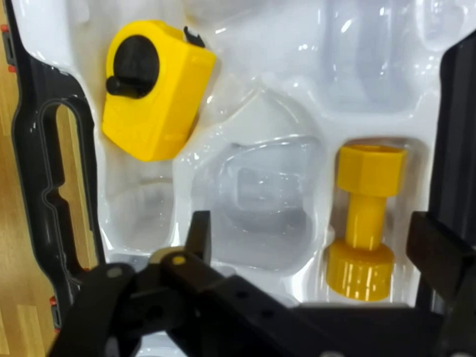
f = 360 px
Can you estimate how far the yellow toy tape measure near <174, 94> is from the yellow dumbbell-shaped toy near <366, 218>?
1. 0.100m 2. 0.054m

1. 0.100m

